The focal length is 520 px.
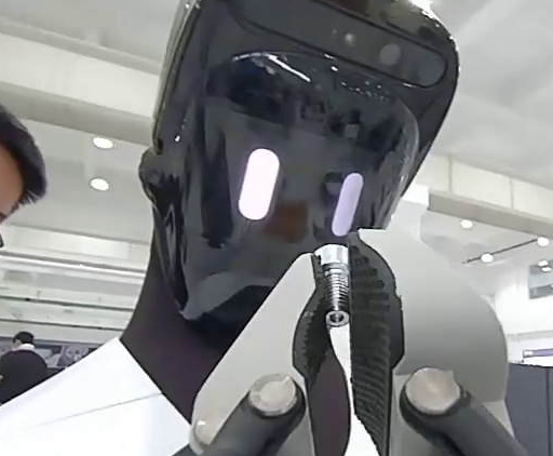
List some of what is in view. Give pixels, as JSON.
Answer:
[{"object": "small ribbed metal pin", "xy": [333, 281]}]

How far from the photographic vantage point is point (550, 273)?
622.3 cm

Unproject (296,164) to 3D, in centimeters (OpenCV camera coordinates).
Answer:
(0.8, -3.4, 29.6)

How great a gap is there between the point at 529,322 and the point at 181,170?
660.5 cm

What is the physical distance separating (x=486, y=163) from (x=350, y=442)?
6.33 m

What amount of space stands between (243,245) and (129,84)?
4836mm

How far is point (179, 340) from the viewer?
0.32m

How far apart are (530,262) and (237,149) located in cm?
689.4

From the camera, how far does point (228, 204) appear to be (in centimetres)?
30.4

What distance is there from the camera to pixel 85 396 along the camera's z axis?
0.949 feet

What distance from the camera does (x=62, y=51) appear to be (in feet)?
15.60

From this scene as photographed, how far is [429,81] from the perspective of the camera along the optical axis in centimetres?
28.5

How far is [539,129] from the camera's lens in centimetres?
539.0

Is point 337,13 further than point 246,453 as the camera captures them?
Yes

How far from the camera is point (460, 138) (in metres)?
5.79

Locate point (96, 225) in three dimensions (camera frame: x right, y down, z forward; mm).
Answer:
(-2178, 2, 6817)

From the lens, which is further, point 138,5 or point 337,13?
point 138,5
